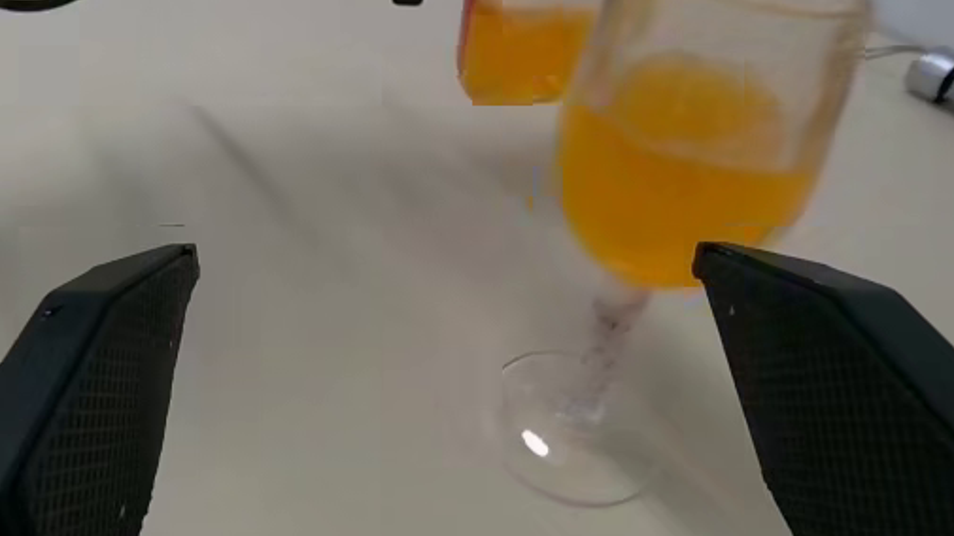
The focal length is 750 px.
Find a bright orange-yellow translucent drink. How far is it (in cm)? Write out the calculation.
Location: (677, 167)
Edge pixels: (573, 227), (780, 107)
Size in pixels = √((780 - 573)² + (227 - 107)²) = 239 px
Physical size ≈ 6.3 cm
Distance = focal length × physical size / size in pixels = 750 × 6.3 / 239 = 19.8 cm
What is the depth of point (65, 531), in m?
0.06
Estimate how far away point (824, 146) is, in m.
0.18
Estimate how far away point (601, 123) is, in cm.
19.5
